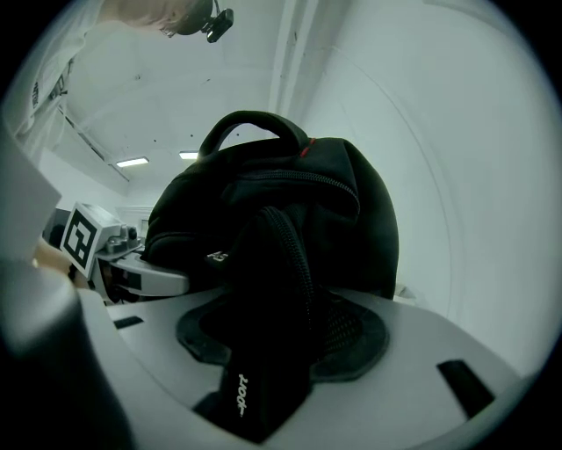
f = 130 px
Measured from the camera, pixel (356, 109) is fifty-six centimetres away.
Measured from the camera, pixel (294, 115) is one hundred sixty-seven centimetres away.
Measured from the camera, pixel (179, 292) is twelve centimetres away.
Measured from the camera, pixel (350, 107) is sixty-one centimetres away.
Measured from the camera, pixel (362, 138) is fifty-six centimetres away.
